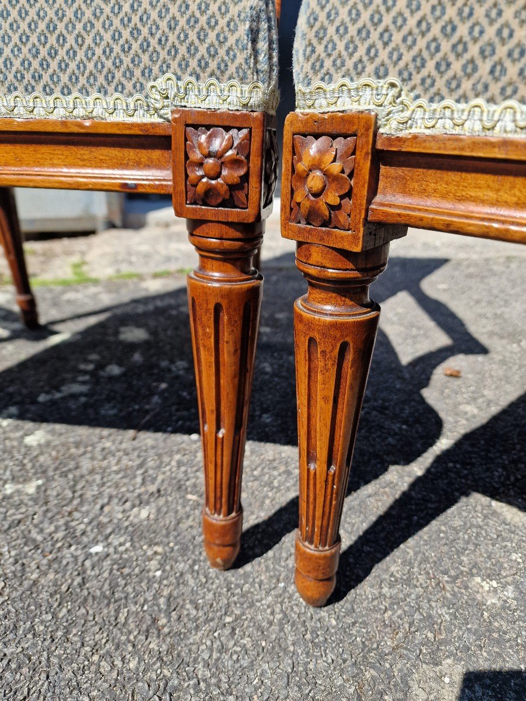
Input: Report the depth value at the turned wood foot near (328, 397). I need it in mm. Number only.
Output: 507
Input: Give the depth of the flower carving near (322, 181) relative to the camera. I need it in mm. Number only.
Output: 450
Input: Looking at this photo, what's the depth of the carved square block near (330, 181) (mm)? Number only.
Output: 449
